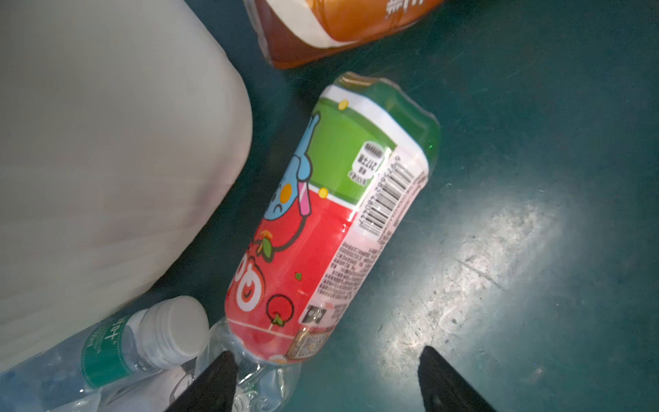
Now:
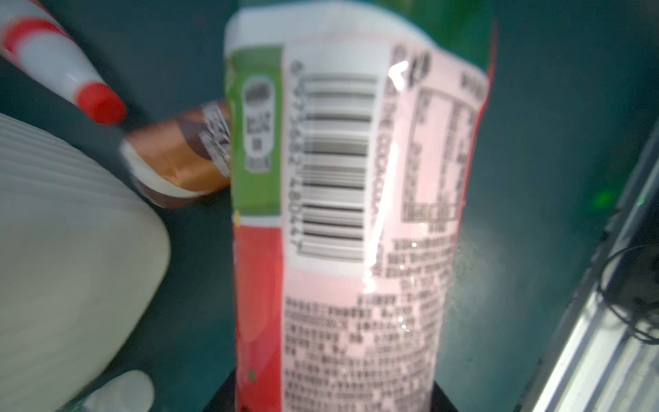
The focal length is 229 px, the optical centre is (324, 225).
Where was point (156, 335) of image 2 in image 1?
[220, 258]
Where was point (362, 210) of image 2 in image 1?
moved
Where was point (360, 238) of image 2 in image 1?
moved
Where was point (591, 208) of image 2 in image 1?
out of view
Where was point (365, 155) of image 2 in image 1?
moved
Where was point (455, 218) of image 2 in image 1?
moved
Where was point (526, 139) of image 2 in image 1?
out of view
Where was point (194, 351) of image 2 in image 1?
hidden
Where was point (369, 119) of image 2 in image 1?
moved
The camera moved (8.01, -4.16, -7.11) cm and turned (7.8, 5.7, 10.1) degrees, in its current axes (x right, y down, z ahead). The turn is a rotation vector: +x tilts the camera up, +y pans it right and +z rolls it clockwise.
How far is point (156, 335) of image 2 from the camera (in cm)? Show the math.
Same point in image 1: (220, 258)
Lens distortion: small, but non-square pixels can throw off triangulation
Depth ≈ 22.5 cm
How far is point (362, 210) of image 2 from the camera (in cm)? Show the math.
Same point in image 1: it moved, so can't triangulate
Depth ≈ 4.8 cm
